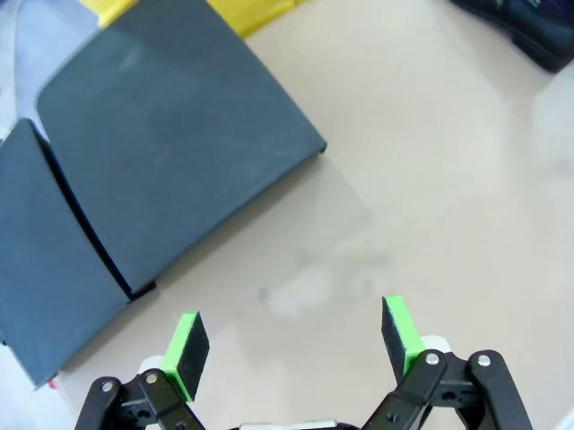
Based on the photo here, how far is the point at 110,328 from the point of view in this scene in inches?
12.91

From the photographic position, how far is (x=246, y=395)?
0.290 m

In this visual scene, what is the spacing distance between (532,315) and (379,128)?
0.250m

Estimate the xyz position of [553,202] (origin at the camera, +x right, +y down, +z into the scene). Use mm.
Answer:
(282, -19, 265)

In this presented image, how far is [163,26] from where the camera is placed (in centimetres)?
25.7

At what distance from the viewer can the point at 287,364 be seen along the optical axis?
0.951 feet

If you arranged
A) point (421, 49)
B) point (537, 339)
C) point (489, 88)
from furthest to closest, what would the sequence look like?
point (421, 49) → point (489, 88) → point (537, 339)

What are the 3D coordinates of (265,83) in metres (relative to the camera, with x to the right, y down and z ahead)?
(-0.020, -0.114, 0.256)

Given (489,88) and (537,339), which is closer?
(537,339)

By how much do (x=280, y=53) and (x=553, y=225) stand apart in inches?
14.32

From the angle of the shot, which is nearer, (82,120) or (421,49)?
(82,120)

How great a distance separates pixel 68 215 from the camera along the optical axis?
0.863 ft

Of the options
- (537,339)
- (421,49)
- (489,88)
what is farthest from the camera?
(421,49)

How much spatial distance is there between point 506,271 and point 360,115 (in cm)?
21.7

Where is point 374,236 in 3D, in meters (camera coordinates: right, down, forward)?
(0.080, 0.015, 0.297)

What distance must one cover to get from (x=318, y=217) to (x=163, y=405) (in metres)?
0.245

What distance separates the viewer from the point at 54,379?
330mm

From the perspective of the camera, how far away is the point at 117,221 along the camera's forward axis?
26.4cm

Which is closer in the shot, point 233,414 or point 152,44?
point 152,44

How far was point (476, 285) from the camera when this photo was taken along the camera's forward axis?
0.887 feet

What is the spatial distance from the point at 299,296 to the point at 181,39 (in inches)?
10.39

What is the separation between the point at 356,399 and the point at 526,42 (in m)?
0.442

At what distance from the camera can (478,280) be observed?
0.271 metres
